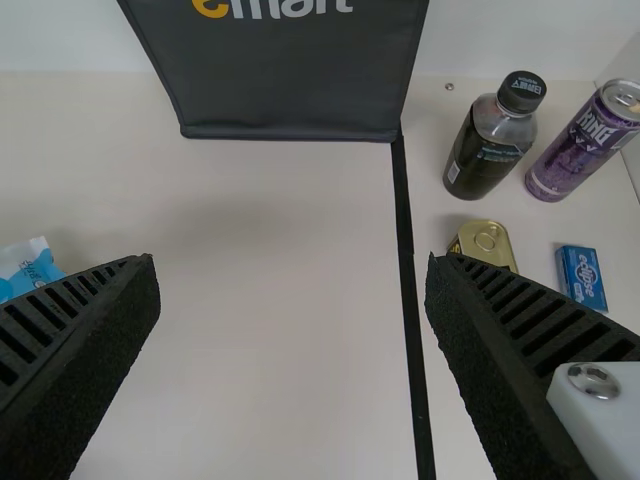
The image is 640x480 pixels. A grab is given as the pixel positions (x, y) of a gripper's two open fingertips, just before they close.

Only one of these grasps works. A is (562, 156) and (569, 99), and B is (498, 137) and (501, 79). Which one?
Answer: B

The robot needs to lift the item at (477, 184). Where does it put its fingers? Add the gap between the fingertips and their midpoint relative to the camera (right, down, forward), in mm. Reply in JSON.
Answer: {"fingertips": [[473, 88], [543, 136]], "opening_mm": 87, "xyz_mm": [189, -130, 396]}

